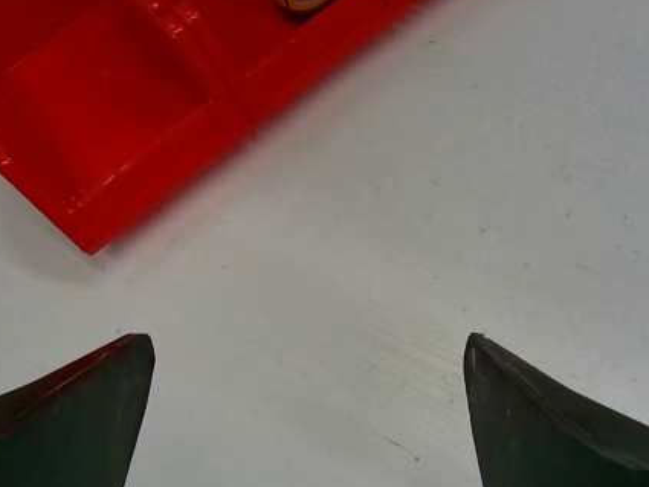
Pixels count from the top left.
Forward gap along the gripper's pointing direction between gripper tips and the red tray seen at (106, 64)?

28.4 centimetres.

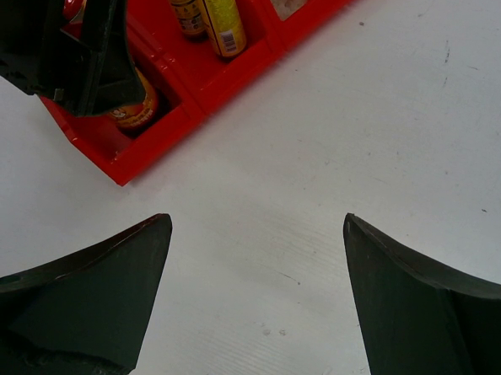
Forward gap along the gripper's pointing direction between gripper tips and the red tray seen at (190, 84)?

21.9 centimetres.

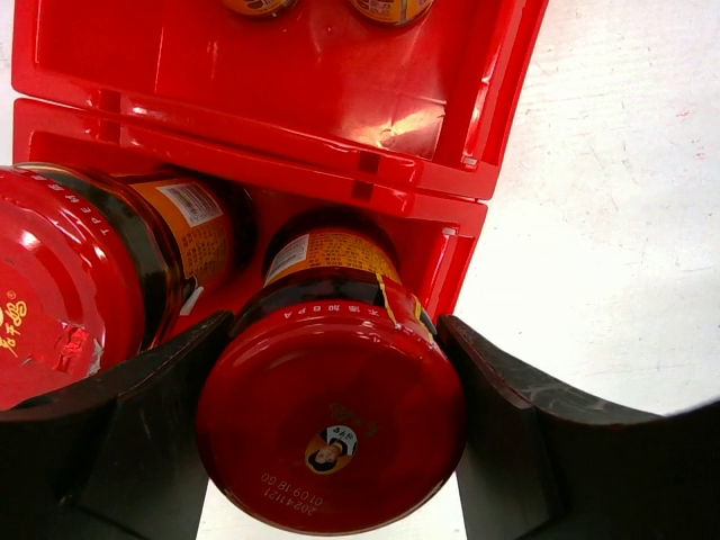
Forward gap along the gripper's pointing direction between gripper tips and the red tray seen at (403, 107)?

11.6 centimetres.

